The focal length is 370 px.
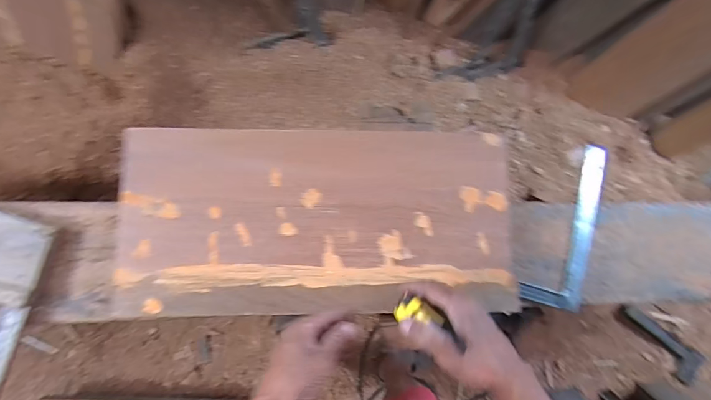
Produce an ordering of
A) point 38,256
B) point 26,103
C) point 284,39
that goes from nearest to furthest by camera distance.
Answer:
point 38,256 < point 26,103 < point 284,39

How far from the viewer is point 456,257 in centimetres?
56.8

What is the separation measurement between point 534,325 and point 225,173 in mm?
1110

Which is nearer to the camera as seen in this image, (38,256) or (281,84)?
(38,256)

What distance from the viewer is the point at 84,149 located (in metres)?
0.671

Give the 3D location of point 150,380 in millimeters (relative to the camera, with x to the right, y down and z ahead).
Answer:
(-627, 552, 1138)

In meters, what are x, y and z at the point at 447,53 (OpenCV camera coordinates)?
(0.228, -0.360, 0.923)

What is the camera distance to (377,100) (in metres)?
0.872

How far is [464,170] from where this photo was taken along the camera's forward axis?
0.580 meters

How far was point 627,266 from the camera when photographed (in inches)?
26.38

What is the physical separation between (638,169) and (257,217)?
1095mm

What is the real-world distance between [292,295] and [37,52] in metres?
0.661

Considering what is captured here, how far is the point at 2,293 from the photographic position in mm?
504

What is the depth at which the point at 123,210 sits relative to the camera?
54.8 cm

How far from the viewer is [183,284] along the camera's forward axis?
1.753 feet

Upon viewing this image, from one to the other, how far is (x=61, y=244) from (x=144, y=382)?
0.803 meters

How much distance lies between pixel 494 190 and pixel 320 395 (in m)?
0.920

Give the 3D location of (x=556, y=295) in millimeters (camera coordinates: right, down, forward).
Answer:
(340, 161, 636)

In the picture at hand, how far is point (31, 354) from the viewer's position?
108.3 centimetres

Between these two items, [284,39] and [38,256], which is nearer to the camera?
[38,256]

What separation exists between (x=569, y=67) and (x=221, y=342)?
126.0 cm

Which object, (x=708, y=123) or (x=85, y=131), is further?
(x=708, y=123)

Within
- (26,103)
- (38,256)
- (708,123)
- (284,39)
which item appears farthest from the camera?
(708,123)
